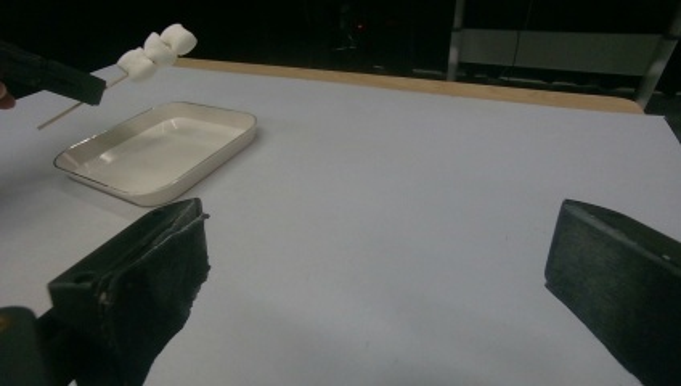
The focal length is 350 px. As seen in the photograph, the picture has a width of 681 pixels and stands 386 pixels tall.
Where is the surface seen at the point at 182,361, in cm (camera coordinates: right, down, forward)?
(-8.2, 8.8, 18.2)

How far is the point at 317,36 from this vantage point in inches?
65.18

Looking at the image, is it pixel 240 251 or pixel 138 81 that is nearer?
pixel 240 251

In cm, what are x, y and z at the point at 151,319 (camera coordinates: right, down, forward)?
(-3.5, 2.4, 6.5)

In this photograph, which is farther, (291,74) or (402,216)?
(291,74)

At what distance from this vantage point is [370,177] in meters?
0.296

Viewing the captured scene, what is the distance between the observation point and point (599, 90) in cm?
147.7

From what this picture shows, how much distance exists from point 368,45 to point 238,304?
1.895 meters

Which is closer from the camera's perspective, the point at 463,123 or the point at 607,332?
the point at 607,332

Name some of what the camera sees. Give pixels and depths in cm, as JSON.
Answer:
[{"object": "marshmallows", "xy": [159, 49], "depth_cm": 30.7}, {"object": "tray", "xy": [217, 153], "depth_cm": 31.0}]

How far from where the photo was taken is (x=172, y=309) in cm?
7.2

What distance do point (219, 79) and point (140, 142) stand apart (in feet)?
0.615

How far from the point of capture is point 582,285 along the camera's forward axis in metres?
0.080

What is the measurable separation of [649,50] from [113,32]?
182.5 cm

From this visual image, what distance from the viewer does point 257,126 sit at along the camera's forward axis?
15.26 inches

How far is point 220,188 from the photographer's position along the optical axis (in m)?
0.299

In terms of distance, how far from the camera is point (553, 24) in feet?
4.633
